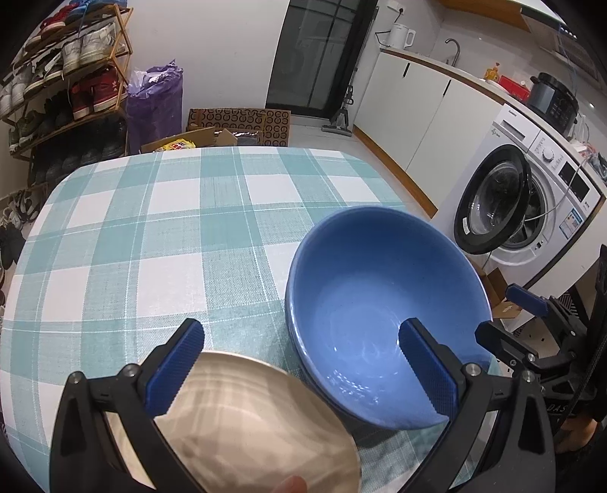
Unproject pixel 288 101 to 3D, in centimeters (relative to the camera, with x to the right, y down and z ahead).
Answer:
(-10.9, -118.8, 156.5)

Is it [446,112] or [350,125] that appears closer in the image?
[446,112]

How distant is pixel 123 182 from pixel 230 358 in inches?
13.43

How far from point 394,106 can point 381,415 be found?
179.3 centimetres

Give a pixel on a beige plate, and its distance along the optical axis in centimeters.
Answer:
[258,429], 14.2 centimeters

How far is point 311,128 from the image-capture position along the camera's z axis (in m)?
1.738

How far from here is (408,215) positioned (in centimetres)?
18.9

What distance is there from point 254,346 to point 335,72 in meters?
1.972

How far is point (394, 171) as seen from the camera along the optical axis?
1495 mm

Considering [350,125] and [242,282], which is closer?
[242,282]

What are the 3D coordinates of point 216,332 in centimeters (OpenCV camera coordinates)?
(-8.0, 7.5, 19.8)

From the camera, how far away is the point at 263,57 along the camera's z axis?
75.8 cm

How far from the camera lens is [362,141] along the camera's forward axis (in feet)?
5.815

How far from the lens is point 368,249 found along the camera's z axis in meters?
0.204

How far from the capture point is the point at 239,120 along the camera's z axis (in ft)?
3.037

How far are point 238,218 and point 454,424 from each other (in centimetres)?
29.9

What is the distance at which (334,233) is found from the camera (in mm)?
178

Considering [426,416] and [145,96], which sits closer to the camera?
[426,416]

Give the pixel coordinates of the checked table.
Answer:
(152,235)
